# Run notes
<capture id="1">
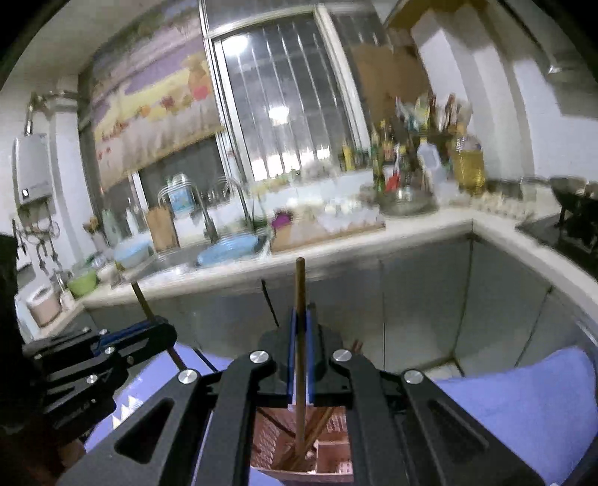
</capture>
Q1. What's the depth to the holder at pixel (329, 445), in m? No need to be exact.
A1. 0.20 m

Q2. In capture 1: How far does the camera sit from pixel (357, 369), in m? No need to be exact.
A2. 0.07 m

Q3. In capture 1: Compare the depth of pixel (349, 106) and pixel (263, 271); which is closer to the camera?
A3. pixel (263, 271)

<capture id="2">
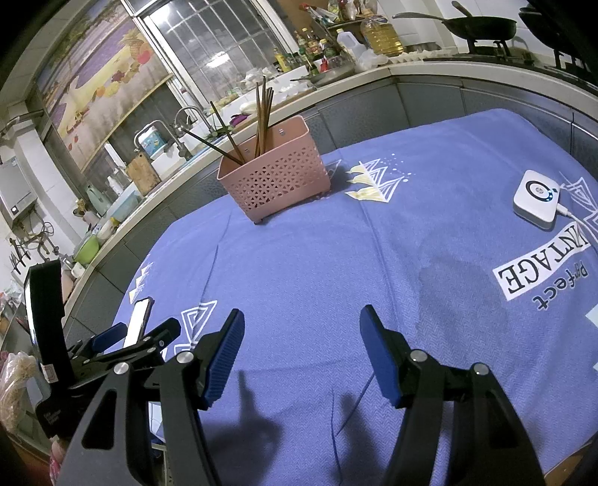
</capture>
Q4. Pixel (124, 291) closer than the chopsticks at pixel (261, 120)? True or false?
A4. false

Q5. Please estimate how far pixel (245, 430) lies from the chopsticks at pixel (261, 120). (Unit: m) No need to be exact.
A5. 0.44 m

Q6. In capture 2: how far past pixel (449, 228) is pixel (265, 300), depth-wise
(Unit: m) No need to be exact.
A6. 0.06 m

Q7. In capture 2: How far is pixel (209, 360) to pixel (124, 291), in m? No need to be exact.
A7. 1.51 m

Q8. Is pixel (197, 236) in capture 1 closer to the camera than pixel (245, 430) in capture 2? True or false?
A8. false

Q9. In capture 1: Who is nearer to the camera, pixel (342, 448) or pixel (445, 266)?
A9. pixel (342, 448)

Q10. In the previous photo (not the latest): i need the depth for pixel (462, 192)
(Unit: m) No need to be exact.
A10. 0.71 m

